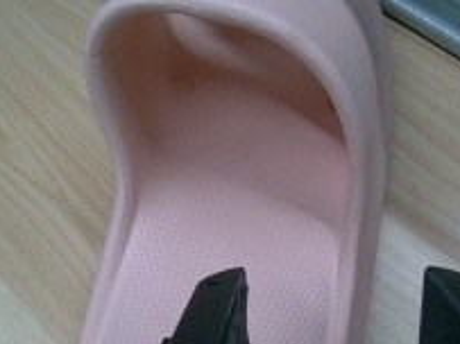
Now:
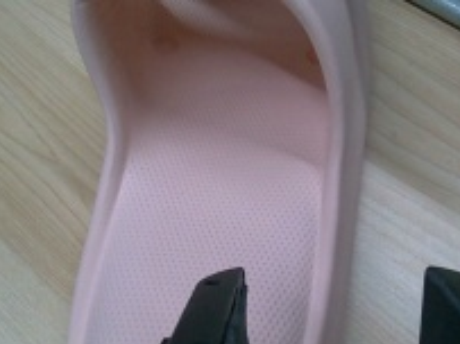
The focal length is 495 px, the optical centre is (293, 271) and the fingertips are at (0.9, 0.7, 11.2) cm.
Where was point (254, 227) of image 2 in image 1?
[267, 287]
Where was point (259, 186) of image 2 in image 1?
[272, 243]
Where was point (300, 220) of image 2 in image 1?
[312, 280]
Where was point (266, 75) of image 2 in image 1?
[283, 122]
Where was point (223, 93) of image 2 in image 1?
[238, 139]
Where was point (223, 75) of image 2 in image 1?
[238, 119]
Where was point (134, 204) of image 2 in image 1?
[144, 258]
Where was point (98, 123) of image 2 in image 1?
[111, 164]
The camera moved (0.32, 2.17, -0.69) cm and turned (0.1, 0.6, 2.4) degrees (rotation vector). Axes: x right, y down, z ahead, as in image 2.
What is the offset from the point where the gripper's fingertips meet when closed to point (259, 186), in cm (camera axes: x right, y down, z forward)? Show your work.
Same point in image 1: (272, 243)
Lens distortion: small
Corrected for the turn = (272, 243) rotated by (-0.1, -0.6, -2.4) degrees = (266, 245)
Shift in y = 245 - 186 = 59 px
Pixels from centre = 245 - 271 = -26 px
Depth = (focal length * move down - pixels from centre * move ahead) / shift = (495 * 2.17 - (-26) * (-0.69)) / 59 = (1074.15 - 17.94) / 59 = 1056.21 / 59 = 17.9 cm
Right of the camera = (x - centre x) * depth / focal length = (259 - 293) * 17.9 / 495 = -1.2 cm
Down from the camera = (y - centre y) * depth / focal length = (186 - 271) * 17.9 / 495 = -3.1 cm
Offset = (right, down, depth) - fingertips = (-1.2, -3.1, 17.9) - (0.9, 0.7, 11.2) = (-2.1, -3.8, 6.7) cm
Would closing now pinch that exact spot? no
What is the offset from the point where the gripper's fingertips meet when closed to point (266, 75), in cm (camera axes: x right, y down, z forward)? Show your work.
Same point in image 1: (283, 122)
Lens distortion: small
Corrected for the turn = (283, 122) rotated by (-0.1, -0.6, -2.4) degrees = (272, 124)
Shift in y = 124 - 75 = 49 px
Pixels from centre = 124 - 271 = -147 px
Depth = (focal length * move down - pixels from centre * move ahead) / shift = (495 * 2.17 - (-147) * (-0.69)) / 49 = (1074.15 - 101.43) / 49 = 972.72 / 49 = 19.9 cm
Right of the camera = (x - centre x) * depth / focal length = (266 - 293) * 19.9 / 495 = -1.1 cm
Down from the camera = (y - centre y) * depth / focal length = (75 - 271) * 19.9 / 495 = -7.9 cm
Offset = (right, down, depth) - fingertips = (-1.1, -7.9, 19.9) - (0.9, 0.7, 11.2) = (-2.0, -8.6, 8.7) cm
Would closing now pinch that exact spot? no
